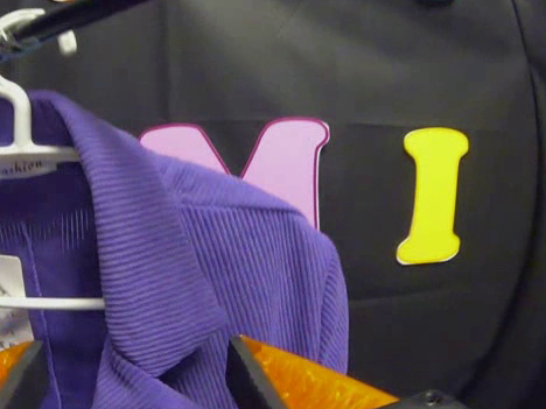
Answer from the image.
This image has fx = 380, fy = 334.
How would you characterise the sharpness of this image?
Slightly soft, but legible.
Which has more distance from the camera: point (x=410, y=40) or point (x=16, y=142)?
point (x=410, y=40)
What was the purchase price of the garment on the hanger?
The photo cannot show its price.
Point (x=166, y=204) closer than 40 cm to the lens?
yes
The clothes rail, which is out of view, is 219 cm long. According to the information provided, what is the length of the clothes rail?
219 cm.
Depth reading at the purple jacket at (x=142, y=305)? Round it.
15 cm
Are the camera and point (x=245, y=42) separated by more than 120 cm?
no
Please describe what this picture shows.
A purple ribbed garment hangs on a white hanger in front of a black backdrop bearing pink and yellow letter shapes, with black and orange gripper parts visible at the lower edge.
